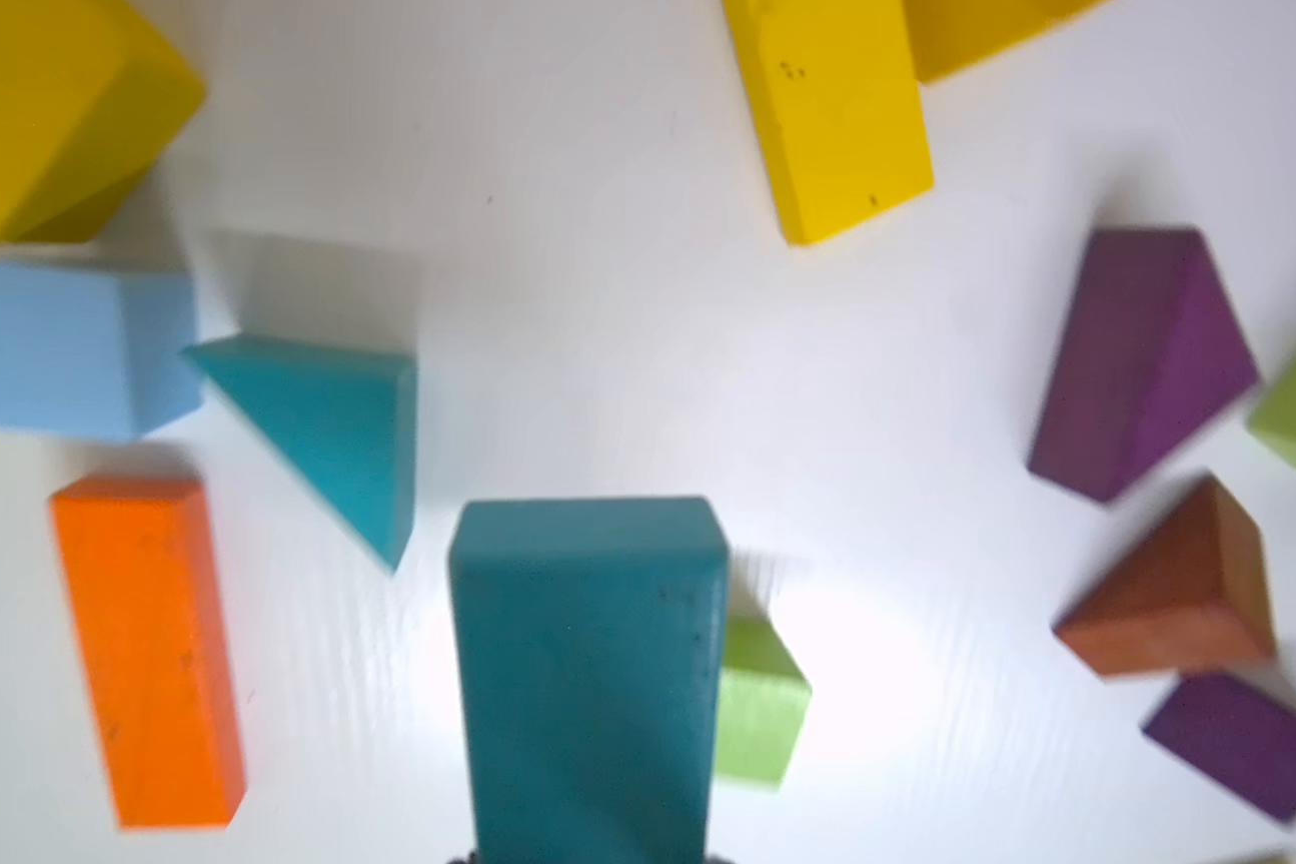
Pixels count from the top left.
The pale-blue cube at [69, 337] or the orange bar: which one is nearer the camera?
The pale-blue cube.

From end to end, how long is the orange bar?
~89 mm.

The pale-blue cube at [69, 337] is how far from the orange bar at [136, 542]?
~48 mm.

